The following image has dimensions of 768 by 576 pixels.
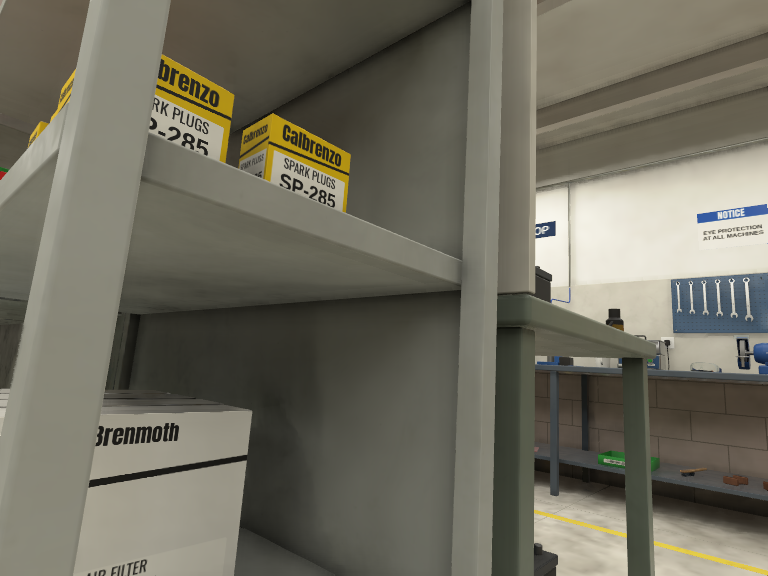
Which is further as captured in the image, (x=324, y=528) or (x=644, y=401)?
(x=644, y=401)

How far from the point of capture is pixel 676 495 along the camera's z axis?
3.16 meters

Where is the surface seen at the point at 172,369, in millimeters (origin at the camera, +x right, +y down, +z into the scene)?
(-450, 173, 963)

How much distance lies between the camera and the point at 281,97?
32.51 inches

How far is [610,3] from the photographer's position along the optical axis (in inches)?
102.78

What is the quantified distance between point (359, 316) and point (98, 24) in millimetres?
450

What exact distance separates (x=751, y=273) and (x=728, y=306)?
0.857 feet

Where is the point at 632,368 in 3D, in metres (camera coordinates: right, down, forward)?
(0.577, 0.187, 1.052)

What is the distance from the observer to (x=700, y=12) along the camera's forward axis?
2.63 meters

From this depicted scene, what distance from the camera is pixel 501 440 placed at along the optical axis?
1.853 feet

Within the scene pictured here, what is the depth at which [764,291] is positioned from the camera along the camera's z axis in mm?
3002

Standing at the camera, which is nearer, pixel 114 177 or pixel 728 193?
pixel 114 177

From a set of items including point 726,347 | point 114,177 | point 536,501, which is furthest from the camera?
point 726,347

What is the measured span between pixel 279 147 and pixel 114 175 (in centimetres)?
20.1

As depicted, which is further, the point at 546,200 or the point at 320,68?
the point at 546,200

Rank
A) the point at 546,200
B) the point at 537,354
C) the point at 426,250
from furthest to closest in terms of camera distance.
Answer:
the point at 546,200, the point at 537,354, the point at 426,250

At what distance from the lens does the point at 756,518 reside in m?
2.79

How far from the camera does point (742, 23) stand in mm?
2691

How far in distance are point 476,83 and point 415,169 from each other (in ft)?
0.42

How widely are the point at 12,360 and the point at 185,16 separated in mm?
2032

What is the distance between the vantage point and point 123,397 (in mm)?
564

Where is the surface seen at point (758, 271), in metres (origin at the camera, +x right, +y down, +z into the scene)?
(2.542, -0.112, 3.076)

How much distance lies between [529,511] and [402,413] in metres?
0.20
